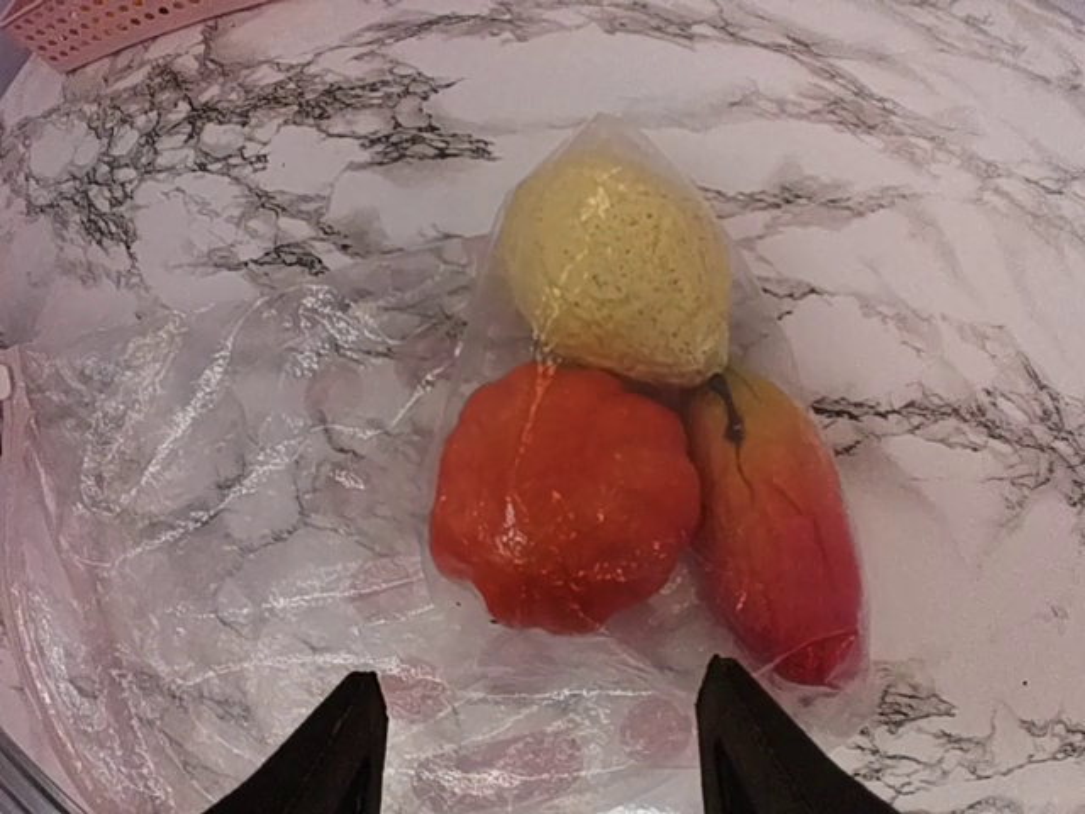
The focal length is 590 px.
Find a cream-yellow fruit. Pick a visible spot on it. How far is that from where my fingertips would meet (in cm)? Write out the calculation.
Where the fingertips would meet: at (542, 694), depth: about 9.4 cm
Cream-yellow fruit: at (612, 253), depth: about 15.4 cm
Forward = object depth - fingertip depth = 15.4 - 9.4 = 6.0 cm
Right of the fingertips: about 2.0 cm
Down from the fingertips: about -9.2 cm
Distance = sqrt(forward^2 + right^2 + down^2) = sqrt(6.0^2 + 2.0^2 + (-9.2)^2) = 11.2 cm
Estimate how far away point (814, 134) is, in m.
0.233
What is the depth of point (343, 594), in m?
0.207
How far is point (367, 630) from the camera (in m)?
0.203
